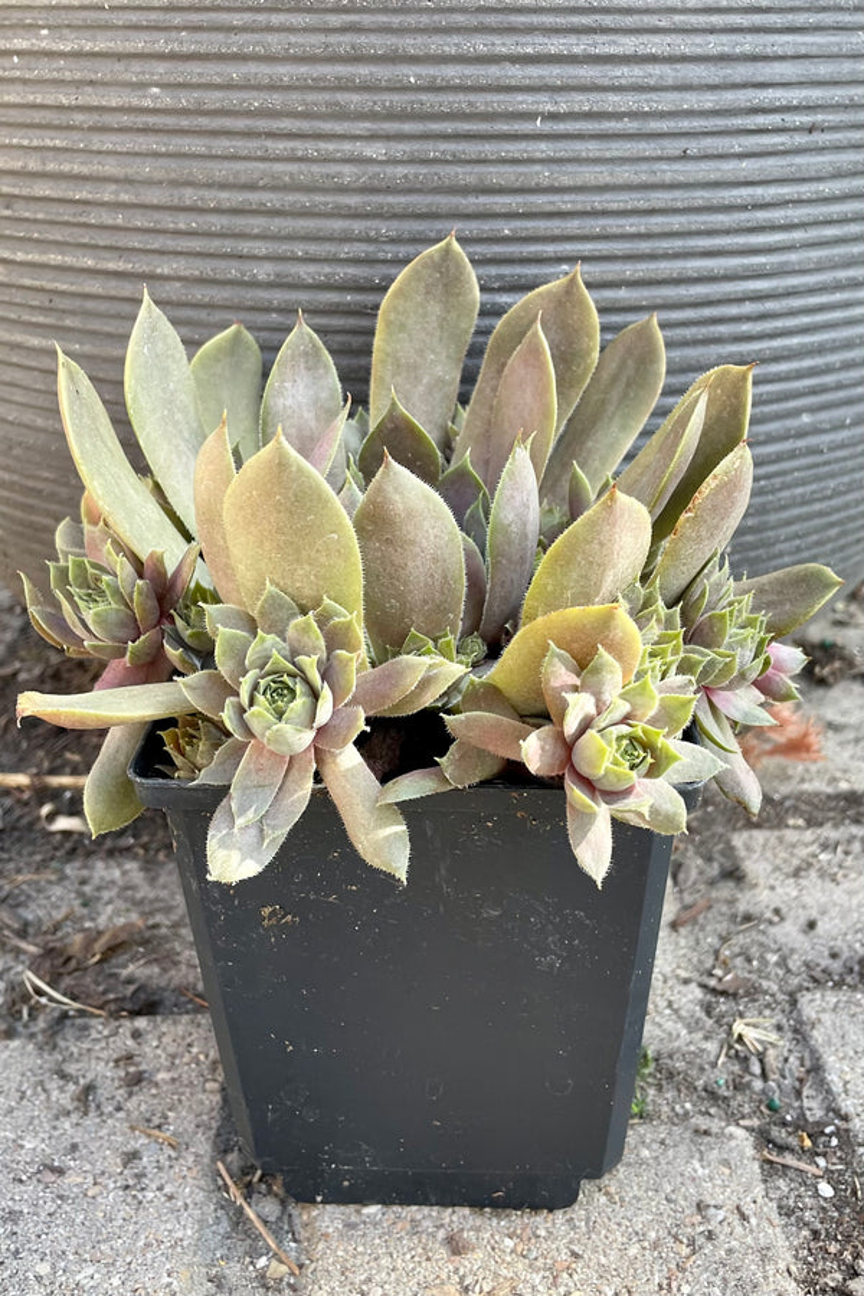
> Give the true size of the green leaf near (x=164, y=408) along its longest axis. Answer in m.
0.050 m
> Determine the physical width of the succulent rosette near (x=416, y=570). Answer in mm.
152 mm
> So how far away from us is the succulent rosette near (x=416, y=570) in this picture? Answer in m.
0.327 m
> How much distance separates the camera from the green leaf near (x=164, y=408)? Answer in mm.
361 mm
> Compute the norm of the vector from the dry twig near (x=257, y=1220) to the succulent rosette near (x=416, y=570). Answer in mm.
148 mm
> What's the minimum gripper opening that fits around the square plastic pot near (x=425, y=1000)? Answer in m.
0.090 m
